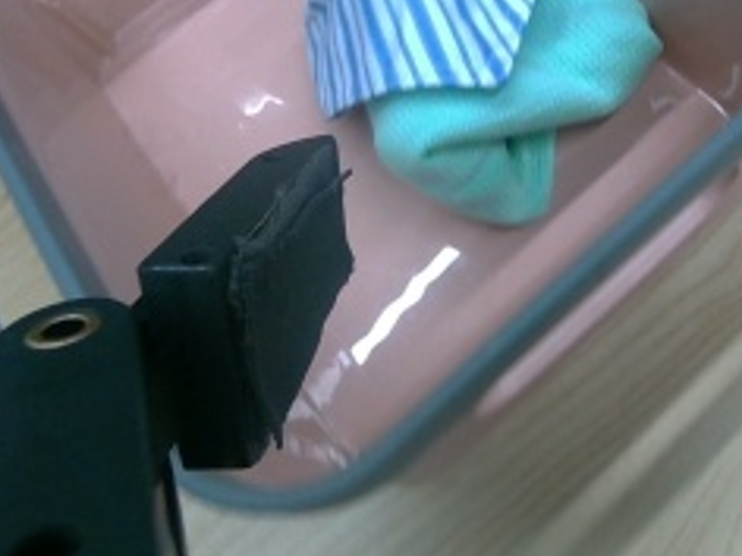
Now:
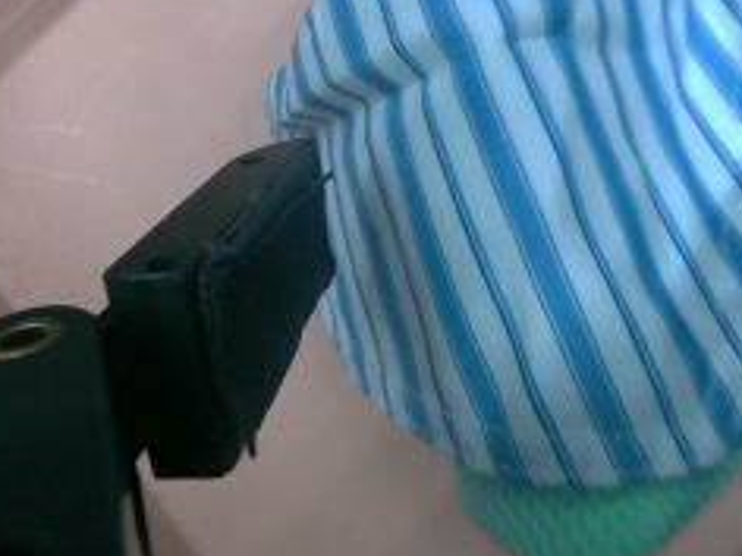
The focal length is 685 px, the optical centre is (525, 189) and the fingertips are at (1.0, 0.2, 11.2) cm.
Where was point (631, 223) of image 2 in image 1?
out of view
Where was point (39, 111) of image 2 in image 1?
[180, 56]
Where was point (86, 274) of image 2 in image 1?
[190, 136]
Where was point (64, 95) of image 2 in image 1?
[195, 47]
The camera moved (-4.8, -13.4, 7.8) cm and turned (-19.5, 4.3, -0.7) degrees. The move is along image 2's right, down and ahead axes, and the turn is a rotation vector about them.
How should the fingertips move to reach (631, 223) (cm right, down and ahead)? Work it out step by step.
Match in image 1: out of view, so can't triangulate
Depth by eye ≈ 9.9 cm
Right of the camera = (x − centre x) × depth / focal length = (631 − 525) × 9.9 / 685 = 1.5 cm
Down from the camera = (y − centre y) × depth / focal length = (223 − 189) × 9.9 / 685 = 0.5 cm
From the fingertips = (right, down, depth) − fingertips = (1.5, 0.5, 9.9) − (1.0, 0.2, 11.2) = (0.5, 0.3, -1.3) cm
Between the fingers? yes
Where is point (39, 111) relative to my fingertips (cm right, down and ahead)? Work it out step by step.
Match in image 1: (180, 56)
Lens distortion: small
Corrected for the turn = (180, 56) rotated by (19.5, -4.3, 0.7) degrees = (59, -234)
Disparity in y = -234 − 111 = -345 px
Pixels from centre = -234 − 189 = -423 px
Depth = (focal length × move down − pixels from centre × move ahead) / disparity = (685 × (-13.4) − (-423) × 7.8) / (-345) = (-9179 − (-3299.4)) / (-345) = -5879.6 / (-345) = 17.0 cm
Right of the camera ≈ -12.2 cm
Down from the camera ≈ -2.0 cm
From the fingertips = (right, down, depth) − fingertips = (-12.2, -2.0, 17.0) − (1.0, 0.2, 11.2) = (-13.2, -2.2, 5.8) cm
Between the fingers? no
